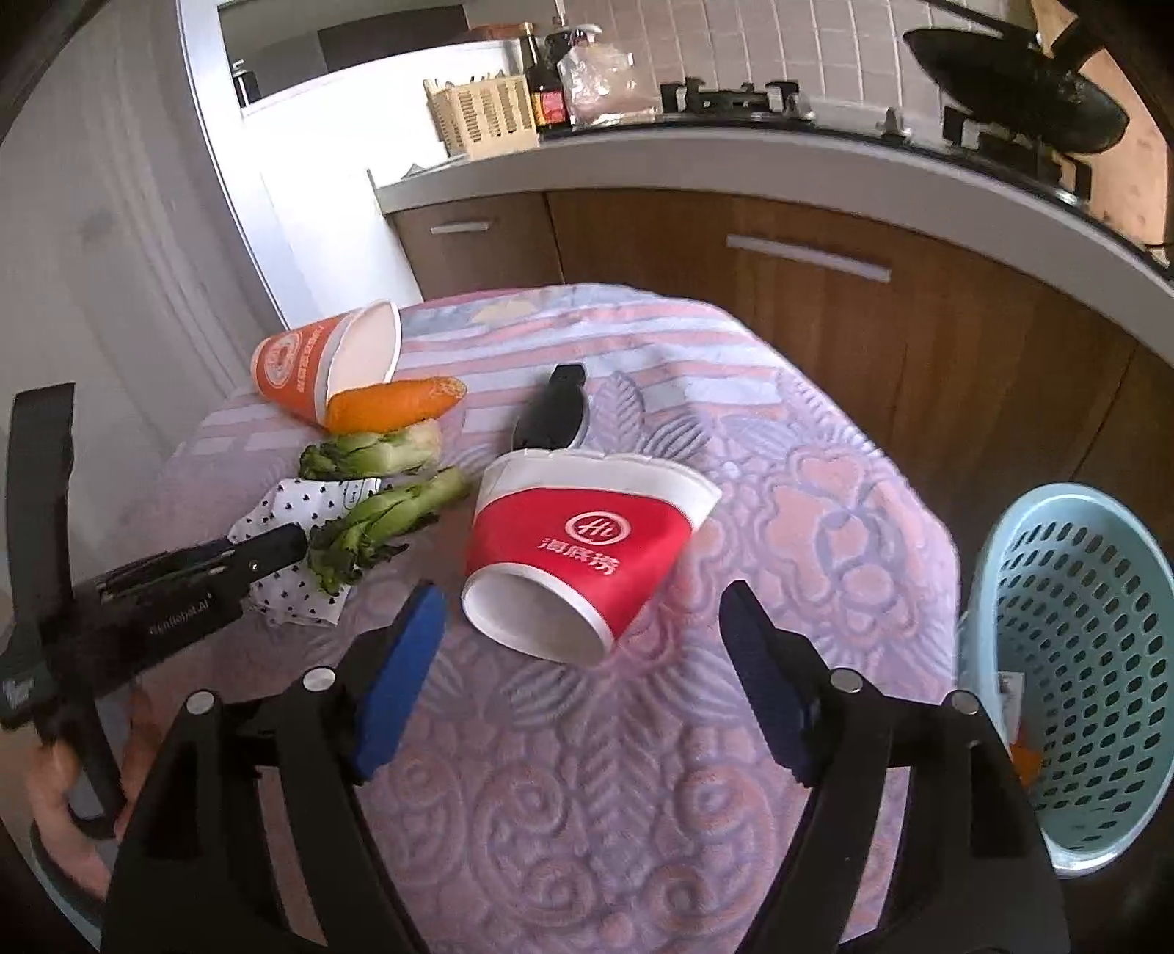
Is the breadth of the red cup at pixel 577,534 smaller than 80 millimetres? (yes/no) yes
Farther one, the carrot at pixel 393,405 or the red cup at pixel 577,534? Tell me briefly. The farther one is the carrot.
